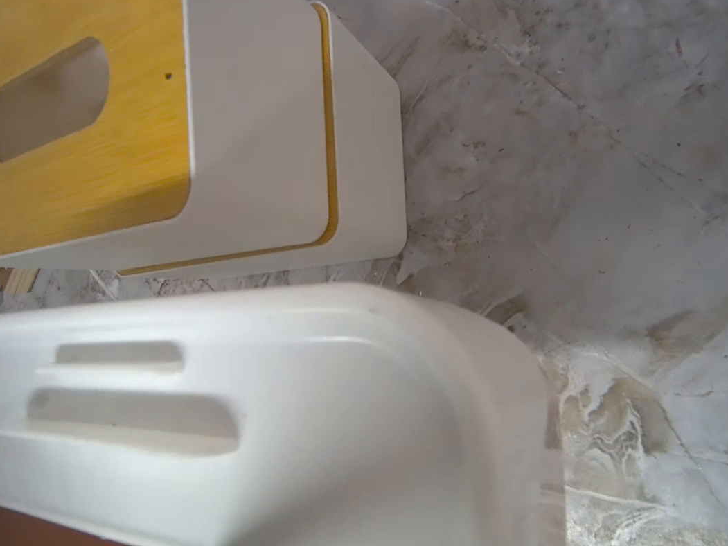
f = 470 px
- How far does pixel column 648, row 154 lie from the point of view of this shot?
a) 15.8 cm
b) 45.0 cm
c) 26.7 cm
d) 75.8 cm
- c
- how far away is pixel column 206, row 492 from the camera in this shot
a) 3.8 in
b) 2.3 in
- a
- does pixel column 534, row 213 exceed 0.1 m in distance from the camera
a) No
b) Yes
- b
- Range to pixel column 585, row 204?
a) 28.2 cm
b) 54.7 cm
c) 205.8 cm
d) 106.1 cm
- a
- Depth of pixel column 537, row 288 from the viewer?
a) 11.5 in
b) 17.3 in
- a
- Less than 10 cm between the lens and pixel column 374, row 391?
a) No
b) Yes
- b
